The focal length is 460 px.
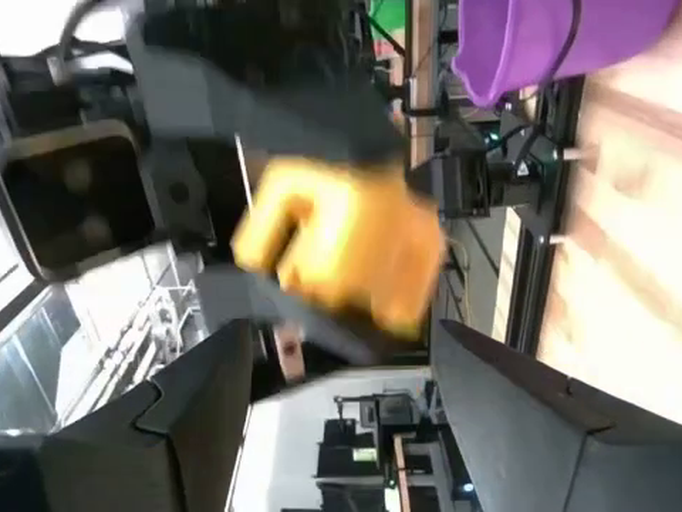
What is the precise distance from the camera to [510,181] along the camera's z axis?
584 mm

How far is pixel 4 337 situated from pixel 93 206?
181.8cm

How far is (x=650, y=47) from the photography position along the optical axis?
0.40m

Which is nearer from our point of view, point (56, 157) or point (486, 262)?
point (56, 157)

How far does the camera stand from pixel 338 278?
0.08 metres

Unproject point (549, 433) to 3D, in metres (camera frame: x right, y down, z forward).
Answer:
(0.029, 0.025, 0.066)

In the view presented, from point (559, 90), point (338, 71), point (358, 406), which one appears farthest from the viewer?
point (358, 406)

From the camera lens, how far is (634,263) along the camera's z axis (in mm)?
441

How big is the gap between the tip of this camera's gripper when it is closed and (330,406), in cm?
521.2

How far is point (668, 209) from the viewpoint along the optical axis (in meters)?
0.39

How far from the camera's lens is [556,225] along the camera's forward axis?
58.0 cm

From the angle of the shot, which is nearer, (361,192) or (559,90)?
(361,192)

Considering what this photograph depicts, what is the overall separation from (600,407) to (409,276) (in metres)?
0.03

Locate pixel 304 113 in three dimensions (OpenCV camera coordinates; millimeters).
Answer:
(-7, -27, 86)

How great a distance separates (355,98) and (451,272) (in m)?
5.19

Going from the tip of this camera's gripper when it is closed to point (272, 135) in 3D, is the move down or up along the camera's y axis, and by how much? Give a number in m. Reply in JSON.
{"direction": "up", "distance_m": 0.045}

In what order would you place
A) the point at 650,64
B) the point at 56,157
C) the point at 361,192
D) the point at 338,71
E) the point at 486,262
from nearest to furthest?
the point at 361,192
the point at 338,71
the point at 56,157
the point at 650,64
the point at 486,262

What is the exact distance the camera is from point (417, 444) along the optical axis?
3.99 meters

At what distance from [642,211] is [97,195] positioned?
0.45 metres

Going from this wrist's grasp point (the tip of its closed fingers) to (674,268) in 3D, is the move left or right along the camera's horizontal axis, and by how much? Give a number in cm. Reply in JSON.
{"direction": "right", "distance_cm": 26.6}

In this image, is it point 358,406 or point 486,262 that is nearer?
point 486,262

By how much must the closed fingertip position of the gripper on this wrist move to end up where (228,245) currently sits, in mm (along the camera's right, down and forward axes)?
(-42, -24, 52)

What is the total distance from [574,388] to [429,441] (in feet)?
14.27

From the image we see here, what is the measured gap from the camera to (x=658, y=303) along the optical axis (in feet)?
1.34

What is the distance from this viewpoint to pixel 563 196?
56.9 cm

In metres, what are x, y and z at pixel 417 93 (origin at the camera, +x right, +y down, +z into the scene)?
(0.275, -0.597, 1.718)
